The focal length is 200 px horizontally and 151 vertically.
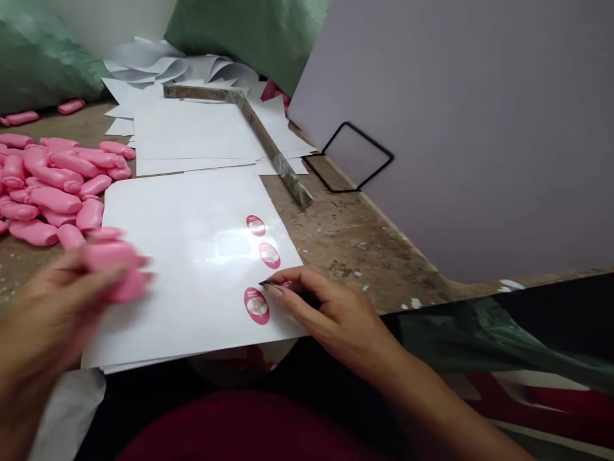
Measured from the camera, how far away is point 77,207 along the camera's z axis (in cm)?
18.0

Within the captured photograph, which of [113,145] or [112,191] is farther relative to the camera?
[113,145]

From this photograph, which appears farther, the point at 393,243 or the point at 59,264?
the point at 393,243

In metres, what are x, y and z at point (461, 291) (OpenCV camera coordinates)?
(0.176, 0.103, 0.378)

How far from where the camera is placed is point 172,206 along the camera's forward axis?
0.847 feet

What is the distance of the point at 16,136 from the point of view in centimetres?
19.6

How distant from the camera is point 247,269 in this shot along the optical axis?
0.245 meters

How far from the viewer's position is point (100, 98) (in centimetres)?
37.2

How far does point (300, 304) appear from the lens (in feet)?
0.660

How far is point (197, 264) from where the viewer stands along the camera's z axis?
22.1 centimetres

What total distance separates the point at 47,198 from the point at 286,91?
63.7 centimetres

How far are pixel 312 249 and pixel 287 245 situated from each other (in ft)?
0.129

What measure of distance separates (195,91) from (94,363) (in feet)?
2.549

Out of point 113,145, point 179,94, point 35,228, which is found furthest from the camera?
point 179,94

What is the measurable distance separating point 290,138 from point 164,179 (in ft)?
1.113

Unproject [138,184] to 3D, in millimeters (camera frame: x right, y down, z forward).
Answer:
(-271, -110, 266)

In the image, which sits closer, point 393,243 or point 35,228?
point 35,228

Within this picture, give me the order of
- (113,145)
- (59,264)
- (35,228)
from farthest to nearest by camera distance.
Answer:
(113,145) > (35,228) > (59,264)

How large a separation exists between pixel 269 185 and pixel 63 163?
0.364 metres

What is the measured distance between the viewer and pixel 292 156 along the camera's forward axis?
1.541 ft

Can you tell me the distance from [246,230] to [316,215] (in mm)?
135

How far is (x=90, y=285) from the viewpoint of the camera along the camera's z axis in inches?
3.46

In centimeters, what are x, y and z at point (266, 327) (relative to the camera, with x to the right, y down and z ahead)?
(-3.8, 13.5, 21.5)
